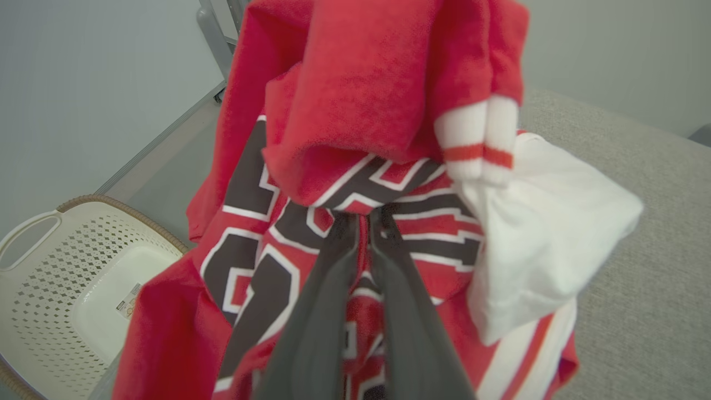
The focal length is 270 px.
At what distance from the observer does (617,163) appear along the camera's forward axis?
0.204 meters

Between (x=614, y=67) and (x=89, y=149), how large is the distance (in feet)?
2.961

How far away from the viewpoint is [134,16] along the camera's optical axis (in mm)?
435

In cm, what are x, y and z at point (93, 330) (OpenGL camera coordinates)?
(-47.3, -25.1, -45.9)

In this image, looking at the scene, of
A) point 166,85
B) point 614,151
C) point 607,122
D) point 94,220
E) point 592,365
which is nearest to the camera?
point 592,365

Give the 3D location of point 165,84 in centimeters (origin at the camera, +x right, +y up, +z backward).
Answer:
(-38.1, 21.5, -53.0)

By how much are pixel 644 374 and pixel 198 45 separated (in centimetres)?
76.2

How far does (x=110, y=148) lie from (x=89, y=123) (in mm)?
58

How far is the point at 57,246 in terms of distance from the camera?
1.331ft

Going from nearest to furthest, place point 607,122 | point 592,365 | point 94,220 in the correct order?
point 592,365 → point 607,122 → point 94,220

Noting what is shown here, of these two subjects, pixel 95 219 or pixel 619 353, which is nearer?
pixel 619 353

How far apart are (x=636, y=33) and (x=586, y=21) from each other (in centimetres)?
7.3

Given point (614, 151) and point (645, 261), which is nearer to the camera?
point (645, 261)

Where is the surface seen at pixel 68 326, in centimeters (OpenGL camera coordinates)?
(-50.3, -23.9, -44.1)

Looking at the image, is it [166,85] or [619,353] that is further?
[166,85]

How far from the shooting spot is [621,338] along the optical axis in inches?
5.35

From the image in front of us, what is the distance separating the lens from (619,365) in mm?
130

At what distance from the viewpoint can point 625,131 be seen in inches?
9.03

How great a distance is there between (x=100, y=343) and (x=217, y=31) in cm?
64.4

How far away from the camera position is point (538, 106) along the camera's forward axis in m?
0.248

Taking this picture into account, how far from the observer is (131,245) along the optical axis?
51.2cm

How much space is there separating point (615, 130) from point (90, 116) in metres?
0.707

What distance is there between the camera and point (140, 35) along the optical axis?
454 mm
